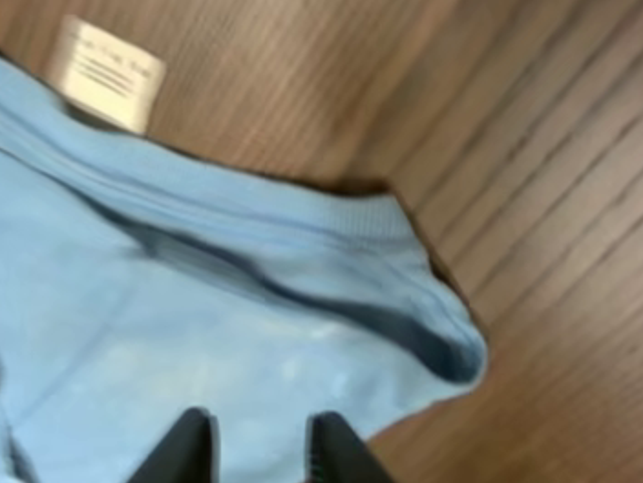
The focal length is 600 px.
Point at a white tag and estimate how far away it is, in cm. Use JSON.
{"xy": [108, 74], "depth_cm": 16.4}
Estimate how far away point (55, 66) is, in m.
0.166
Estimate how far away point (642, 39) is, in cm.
13.7
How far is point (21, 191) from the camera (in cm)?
18.8
